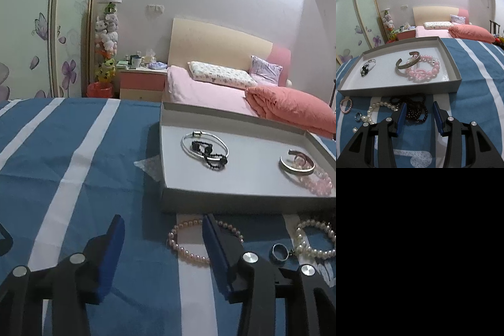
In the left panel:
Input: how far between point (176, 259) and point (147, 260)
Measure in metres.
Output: 0.025m
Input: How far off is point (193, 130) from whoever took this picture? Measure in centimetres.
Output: 33.0cm
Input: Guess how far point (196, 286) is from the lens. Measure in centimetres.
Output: 13.9cm
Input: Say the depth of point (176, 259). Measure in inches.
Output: 6.2in
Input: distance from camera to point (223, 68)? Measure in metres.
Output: 1.845m
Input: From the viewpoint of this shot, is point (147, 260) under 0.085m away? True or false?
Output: False
